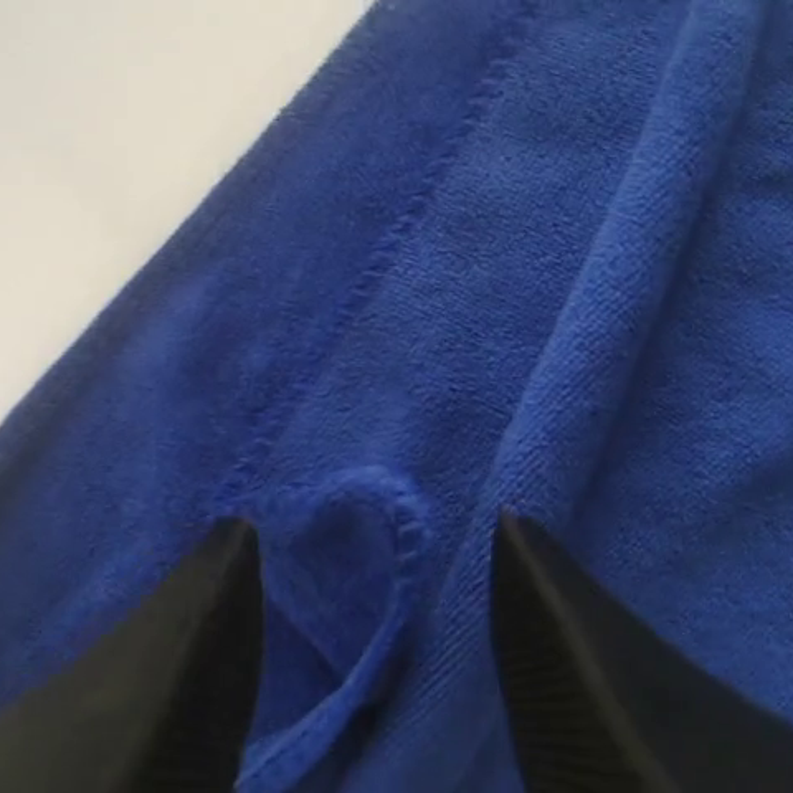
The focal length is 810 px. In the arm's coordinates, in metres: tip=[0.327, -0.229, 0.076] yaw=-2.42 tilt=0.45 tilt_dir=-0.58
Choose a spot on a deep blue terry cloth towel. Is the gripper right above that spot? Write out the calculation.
Deep blue terry cloth towel: at (550, 263)
Where the gripper would land: (399, 532)
Gap right in the image: about 0.033 m
Gap up in the image: about 0.057 m
Image right, in the arm's axes = (cos(yaw), sin(yaw)) = (cos(-2.42), sin(-2.42)) = (-0.751, -0.661)
Image up, in the arm's axes = (-sin(yaw), cos(yaw)) = (0.661, -0.751)
Move = gap right * image right + gap up * image up = 0.033 * (-0.751, -0.661) + 0.057 * (0.661, -0.751) = (0.013, -0.065) m
New position = tip + move = (0.327, -0.229) + (0.013, -0.065) = (0.340, -0.294) m
Distance to move = sqrt(0.013^2 + (-0.065)^2) = 0.066 m
Lined up (within 0.02 m)? 0.066 >= 0.02, so no
